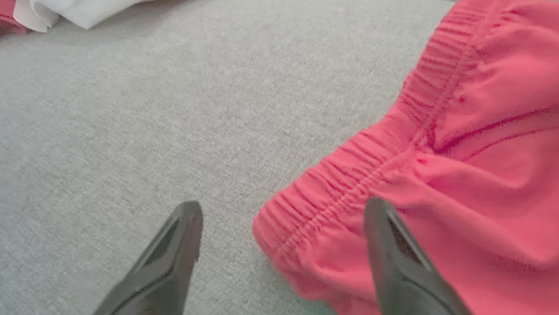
[request] Straight-line distance, the spot at (x=2, y=236) to the spot at (x=318, y=234)? Give it in metres. Digits only.
[reply] 0.139
[request] distance from camera to the spot at (x=318, y=234)? Give it in metres. Digits only.
[reply] 0.123
[request] Give me the range from the camera to the spot at (x=546, y=264). Give it in metres. Digits only.
[reply] 0.109
[request] What's the distance from my viewpoint to the spot at (x=24, y=174)? Give it in metres. Digits only.
[reply] 0.194
